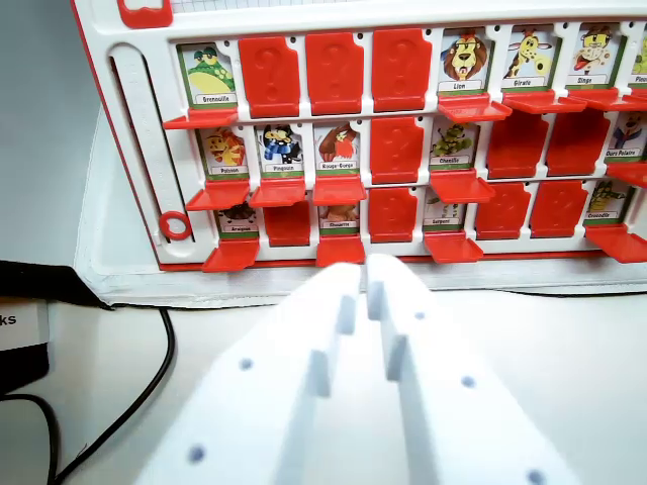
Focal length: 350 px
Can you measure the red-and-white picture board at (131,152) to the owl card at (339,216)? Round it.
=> 12 cm
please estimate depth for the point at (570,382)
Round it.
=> 22 cm
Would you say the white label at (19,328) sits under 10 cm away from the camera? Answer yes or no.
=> no
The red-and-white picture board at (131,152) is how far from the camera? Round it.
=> 20 cm
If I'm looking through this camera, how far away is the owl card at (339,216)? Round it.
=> 22 cm
